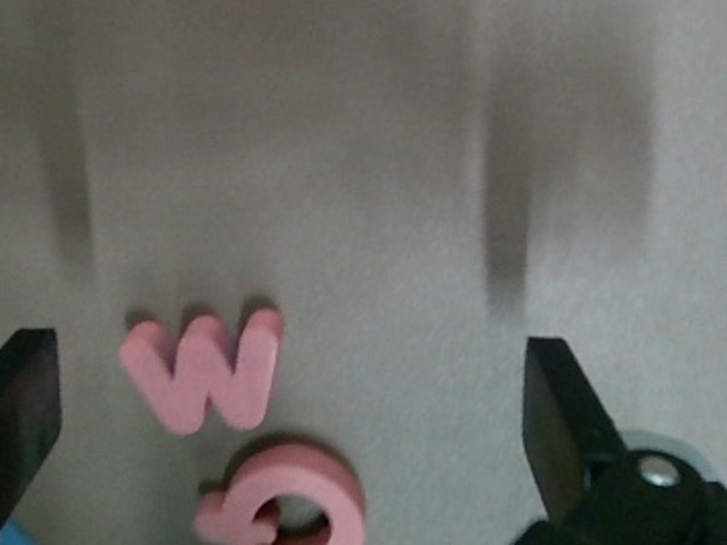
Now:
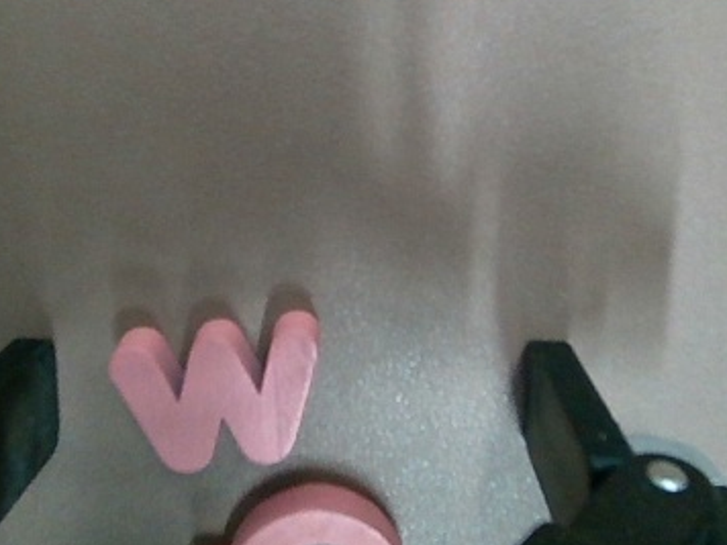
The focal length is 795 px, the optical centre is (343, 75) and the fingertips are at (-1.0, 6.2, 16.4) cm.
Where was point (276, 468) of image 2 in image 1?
[257, 432]
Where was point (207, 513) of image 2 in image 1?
[209, 463]
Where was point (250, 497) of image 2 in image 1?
[240, 452]
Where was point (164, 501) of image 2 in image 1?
[174, 454]
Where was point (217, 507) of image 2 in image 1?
[217, 459]
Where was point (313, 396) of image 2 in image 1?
[284, 376]
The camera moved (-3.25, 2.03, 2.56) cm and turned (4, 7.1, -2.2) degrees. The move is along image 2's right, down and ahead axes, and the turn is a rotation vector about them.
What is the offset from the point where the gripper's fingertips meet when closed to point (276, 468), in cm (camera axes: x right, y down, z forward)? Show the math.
In image 1: (257, 432)
Lens distortion: small
Without the rotation = (257, 432) rotated by (-4, -7.1, 2.2) degrees = (135, 505)
Disparity in x = 135 − 276 = -141 px
Pixels from centre = 135 − 343 = -208 px
Depth = (focal length × move right − pixels from centre × move ahead) ÷ disparity = (795 × (-3.25) − (-208) × 2.56) ÷ (-141) = (-2583.75 − (-532.48)) ÷ (-141) = -2051.27 ÷ (-141) = 14.5 cm
Right of the camera = (x − centre x) × depth ÷ focal length = (276 − 343) × 14.5 ÷ 795 = -1.2 cm
Down from the camera = (y − centre y) × depth ÷ focal length = (468 − 75) × 14.5 ÷ 795 = 7.2 cm
Offset = (right, down, depth) − fingertips = (-1.2, 7.2, 14.5) − (-1.0, 6.2, 16.4) = (-0.2, 1.0, -1.9) cm
Is that point where the fingertips would close? yes
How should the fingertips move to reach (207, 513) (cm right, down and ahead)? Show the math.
In image 1: (209, 463)
Lens distortion: small
Without the rotation = (209, 463) rotated by (-4, -7.1, 2.2) degrees = (80, 540)
Disparity in x = 80 − 207 = -127 px
Pixels from centre = 80 − 343 = -263 px
Depth = (focal length × move right − pixels from centre × move ahead) ÷ disparity = (795 × (-3.25) − (-263) × 2.56) ÷ (-127) = (-2583.75 − (-673.28)) ÷ (-127) = -1910.47 ÷ (-127) = 15.0 cm
Right of the camera = (x − centre x) × depth ÷ focal length = (207 − 343) × 15.0 ÷ 795 = -2.6 cm
Down from the camera = (y − centre y) × depth ÷ focal length = (513 − 75) × 15.0 ÷ 795 = 8.3 cm
Offset = (right, down, depth) − fingertips = (-2.6, 8.3, 15.0) − (-1.0, 6.2, 16.4) = (-1.6, 2.1, -1.4) cm
Is that point where the fingertips would close? no
